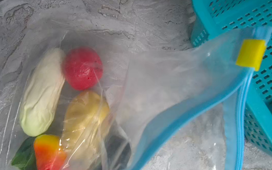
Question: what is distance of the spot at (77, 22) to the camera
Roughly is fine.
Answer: approximately 0.30 m

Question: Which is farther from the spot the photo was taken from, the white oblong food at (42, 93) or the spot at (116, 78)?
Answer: the spot at (116, 78)

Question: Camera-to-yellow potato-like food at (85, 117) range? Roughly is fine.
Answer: approximately 0.24 m

